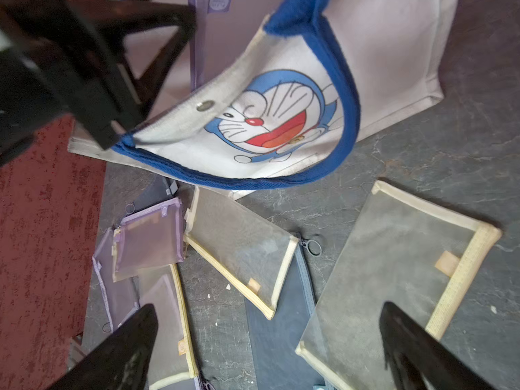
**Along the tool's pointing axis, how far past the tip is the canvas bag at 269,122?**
6.0 in.

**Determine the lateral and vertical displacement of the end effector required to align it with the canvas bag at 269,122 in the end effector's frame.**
0.1 in right, 1.8 in up.

